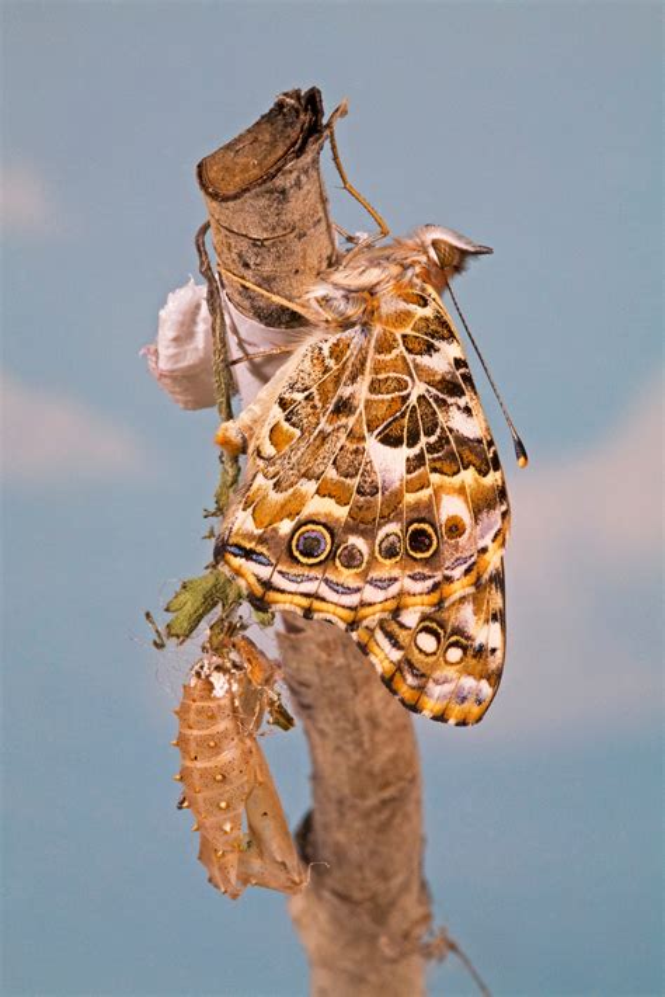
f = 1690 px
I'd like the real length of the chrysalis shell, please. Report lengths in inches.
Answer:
0.9 inches
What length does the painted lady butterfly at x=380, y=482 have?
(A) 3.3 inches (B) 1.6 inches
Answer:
(B)
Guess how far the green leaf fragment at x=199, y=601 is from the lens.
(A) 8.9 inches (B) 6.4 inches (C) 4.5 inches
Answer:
(B)
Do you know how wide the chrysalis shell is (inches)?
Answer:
0.3 inches
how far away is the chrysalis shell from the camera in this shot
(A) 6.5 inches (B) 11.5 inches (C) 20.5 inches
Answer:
(A)
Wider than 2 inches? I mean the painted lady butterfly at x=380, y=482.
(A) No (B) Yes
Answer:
(A)
